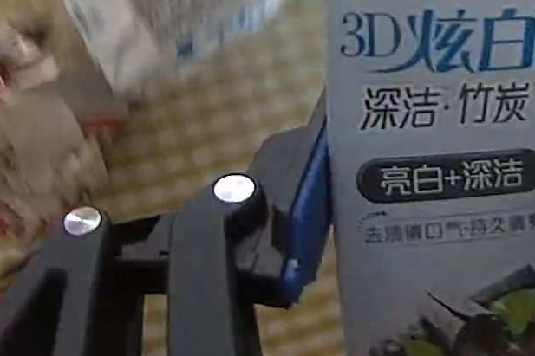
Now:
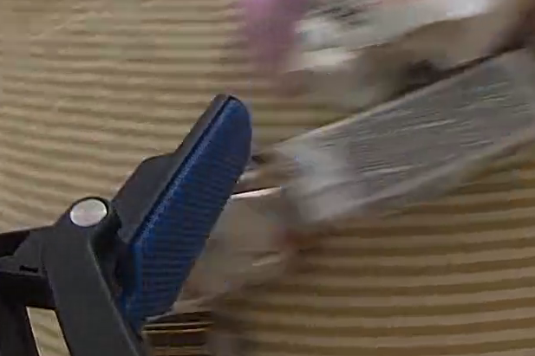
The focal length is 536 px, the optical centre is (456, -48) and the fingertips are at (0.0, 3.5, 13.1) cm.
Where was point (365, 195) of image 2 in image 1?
[162, 45]
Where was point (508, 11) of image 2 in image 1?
out of view
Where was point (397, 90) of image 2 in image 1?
out of view
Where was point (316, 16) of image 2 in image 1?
out of view
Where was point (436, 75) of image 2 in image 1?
out of view
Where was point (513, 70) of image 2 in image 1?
out of view
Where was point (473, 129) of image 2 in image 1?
out of view
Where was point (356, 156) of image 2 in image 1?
out of view
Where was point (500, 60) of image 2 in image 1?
out of view
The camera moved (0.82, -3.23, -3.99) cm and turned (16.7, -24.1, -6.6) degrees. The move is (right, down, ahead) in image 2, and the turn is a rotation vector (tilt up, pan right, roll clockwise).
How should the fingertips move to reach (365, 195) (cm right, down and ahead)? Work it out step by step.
In image 1: (162, 45)
Lens distortion: too large to triangulate
Depth by eye ≈ 19.1 cm
Right of the camera ≈ -3.6 cm
Down from the camera ≈ 9.5 cm
Offset = (right, down, depth) - fingertips = (-3.6, 9.5, 19.1) - (0.0, 3.5, 13.1) = (-3.6, 6.0, 6.0) cm
Would closing now pinch that exact spot? no
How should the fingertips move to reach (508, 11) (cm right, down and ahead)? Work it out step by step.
In image 1: out of view, so can't triangulate
Depth by eye ≈ 19.8 cm
Right of the camera = (x - centre x) * depth / focal length = (508 - 456) * 19.8 / 536 = 1.9 cm
Down from the camera = (y - centre y) * depth / focal length = (11 - (-48)) * 19.8 / 536 = 2.2 cm
Offset = (right, down, depth) - fingertips = (1.9, 2.2, 19.8) - (0.0, 3.5, 13.1) = (1.9, -1.3, 6.7) cm
Would closing now pinch that exact spot? no
